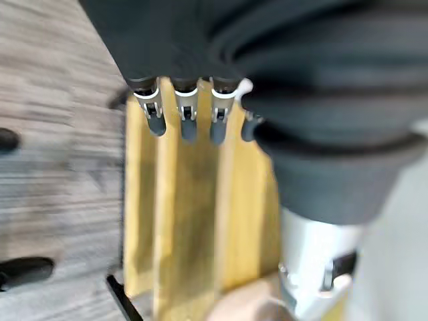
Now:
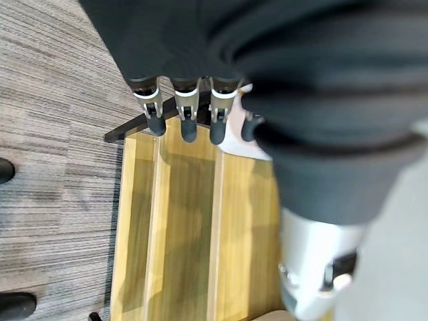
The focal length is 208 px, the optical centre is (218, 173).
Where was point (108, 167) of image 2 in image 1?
[112, 135]
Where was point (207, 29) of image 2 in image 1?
on the gripper
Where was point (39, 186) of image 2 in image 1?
[46, 156]
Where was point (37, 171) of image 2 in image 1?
[42, 141]
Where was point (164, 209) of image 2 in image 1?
[171, 177]
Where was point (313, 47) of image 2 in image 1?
on the gripper
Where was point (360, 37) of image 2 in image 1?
on the gripper
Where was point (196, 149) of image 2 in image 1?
[203, 115]
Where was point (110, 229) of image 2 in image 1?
[118, 198]
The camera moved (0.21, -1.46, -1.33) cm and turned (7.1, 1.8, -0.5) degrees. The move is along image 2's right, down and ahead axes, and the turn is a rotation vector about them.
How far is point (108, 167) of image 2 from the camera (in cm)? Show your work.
In image 1: (112, 135)
Lens distortion: small
With the camera's turn undone = (112, 135) rotated by (-7.1, -1.8, 0.5) degrees = (106, 160)
Shift in y = 160 - 167 = -7 px, too small to triangulate
Depth by eye ≈ 60.0 cm
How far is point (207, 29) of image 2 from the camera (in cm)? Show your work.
In image 1: it moves with the camera, so can't triangulate
Depth by eye ≈ 5.4 cm
